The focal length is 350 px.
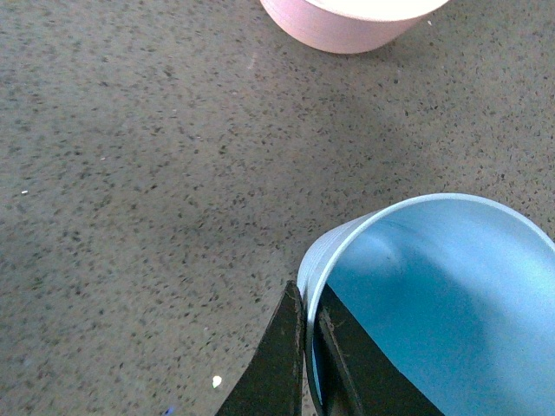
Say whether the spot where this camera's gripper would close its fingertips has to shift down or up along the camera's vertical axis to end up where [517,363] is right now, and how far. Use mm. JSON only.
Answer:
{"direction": "down", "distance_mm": 25}

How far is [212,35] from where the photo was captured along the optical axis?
17.9cm

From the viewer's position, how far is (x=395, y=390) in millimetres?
61

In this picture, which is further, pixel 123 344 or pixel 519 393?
pixel 123 344

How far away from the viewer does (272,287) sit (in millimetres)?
163

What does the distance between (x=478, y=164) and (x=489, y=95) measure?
0.143ft

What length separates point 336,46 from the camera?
0.17 m

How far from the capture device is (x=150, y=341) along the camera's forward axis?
151 mm

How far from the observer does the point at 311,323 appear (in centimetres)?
8.1

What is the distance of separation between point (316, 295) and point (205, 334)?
91mm

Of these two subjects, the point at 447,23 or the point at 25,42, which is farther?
the point at 447,23

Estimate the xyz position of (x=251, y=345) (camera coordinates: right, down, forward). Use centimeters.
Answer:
(-1.2, 6.1, 15.7)

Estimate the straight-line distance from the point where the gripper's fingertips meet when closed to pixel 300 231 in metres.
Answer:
0.07

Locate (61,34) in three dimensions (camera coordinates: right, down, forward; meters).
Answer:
(-0.106, -0.088, 0.168)

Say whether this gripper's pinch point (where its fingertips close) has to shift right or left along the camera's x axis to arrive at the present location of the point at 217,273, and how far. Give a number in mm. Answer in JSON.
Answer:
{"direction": "left", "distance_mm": 36}

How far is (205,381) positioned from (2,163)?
5.28 inches

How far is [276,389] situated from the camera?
0.201 ft

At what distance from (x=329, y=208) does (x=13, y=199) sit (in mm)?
145

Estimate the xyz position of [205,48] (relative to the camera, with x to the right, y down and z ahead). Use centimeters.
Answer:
(-3.7, -8.4, 17.7)

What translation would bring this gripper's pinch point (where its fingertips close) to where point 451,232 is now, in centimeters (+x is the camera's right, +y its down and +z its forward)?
(5.3, -1.5, 2.0)

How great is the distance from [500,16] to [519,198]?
4.46 inches

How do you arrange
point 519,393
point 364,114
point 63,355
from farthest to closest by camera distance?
point 364,114 → point 63,355 → point 519,393

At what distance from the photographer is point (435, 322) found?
137mm

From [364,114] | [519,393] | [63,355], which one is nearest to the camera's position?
[519,393]

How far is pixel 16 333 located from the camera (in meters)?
0.14

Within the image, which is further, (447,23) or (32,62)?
(447,23)
